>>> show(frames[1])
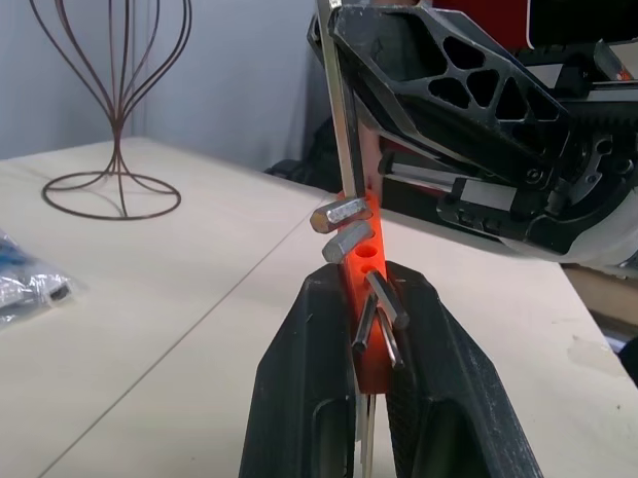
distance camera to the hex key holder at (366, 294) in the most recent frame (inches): 3.1
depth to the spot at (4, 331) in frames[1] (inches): 10.7
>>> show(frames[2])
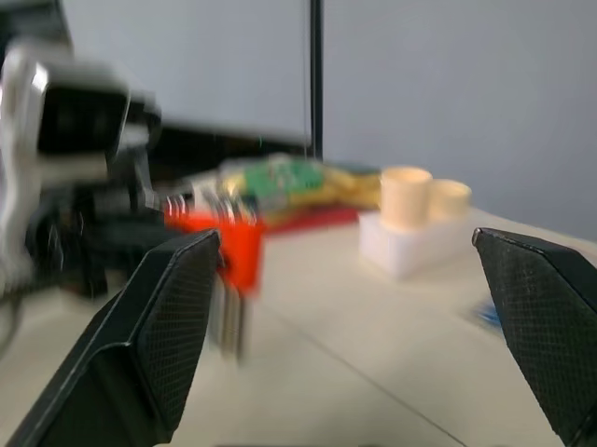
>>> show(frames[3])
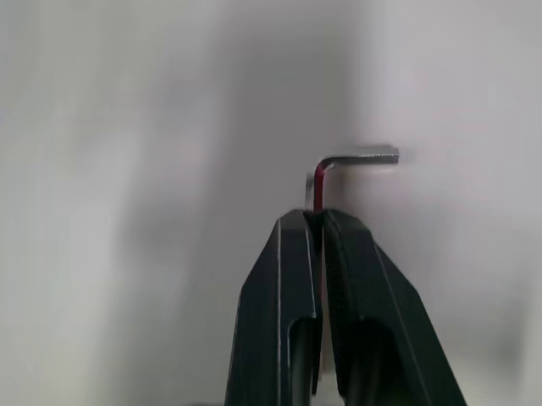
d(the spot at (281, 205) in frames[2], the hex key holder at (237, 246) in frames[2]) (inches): 15.4
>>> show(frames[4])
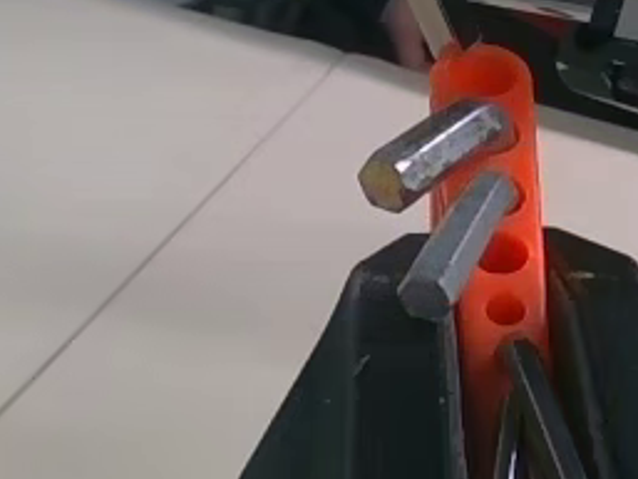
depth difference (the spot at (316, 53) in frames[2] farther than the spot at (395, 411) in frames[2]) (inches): 26.8
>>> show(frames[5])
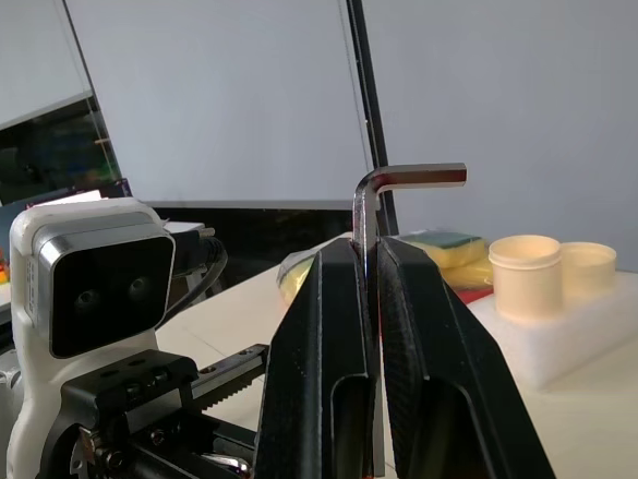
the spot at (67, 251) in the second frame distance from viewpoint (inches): 6.1
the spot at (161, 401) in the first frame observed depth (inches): 9.8
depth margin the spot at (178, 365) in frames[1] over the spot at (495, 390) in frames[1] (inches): 8.5
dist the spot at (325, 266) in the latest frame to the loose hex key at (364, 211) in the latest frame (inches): 0.8
